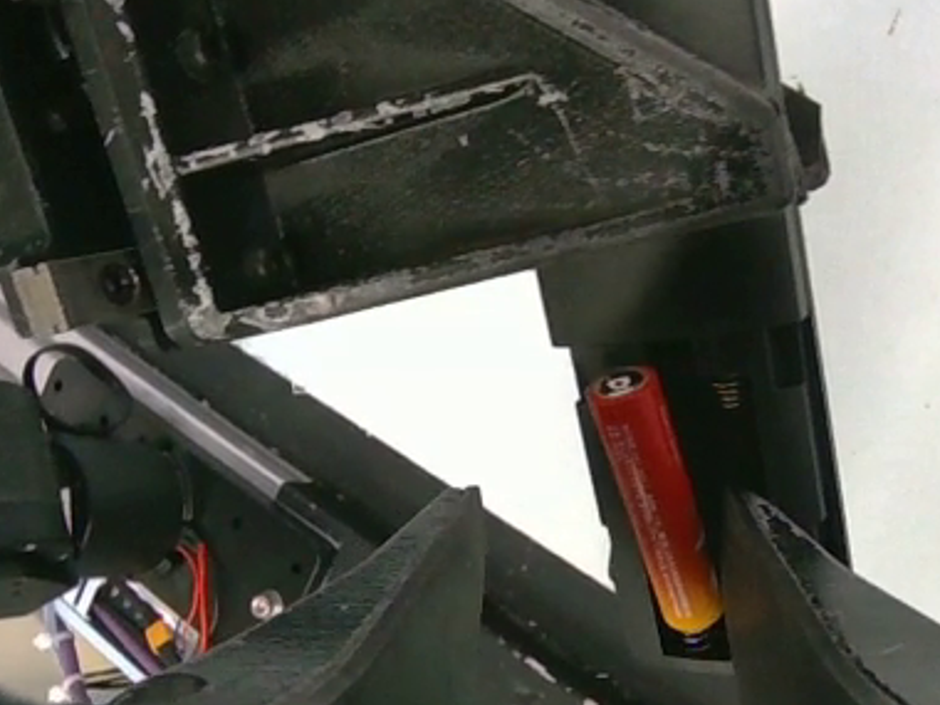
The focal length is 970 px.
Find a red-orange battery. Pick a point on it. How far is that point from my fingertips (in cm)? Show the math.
Where the fingertips would meet: at (601, 511), depth ~ 14.9 cm
Red-orange battery: at (629, 406), depth ~ 13.4 cm
Ahead = object depth - fingertip depth = 13.4 - 14.9 = -1.5 cm
Right of the fingertips ~ 0.4 cm
Down from the fingertips ~ -1.6 cm
Distance = sqrt(ahead**2 + right**2 + down**2) = sqrt((-1.5)**2 + 0.4**2 + (-1.6)**2) = 2.2 cm
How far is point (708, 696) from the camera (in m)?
0.363
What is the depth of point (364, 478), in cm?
43.3
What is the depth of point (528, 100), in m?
0.122
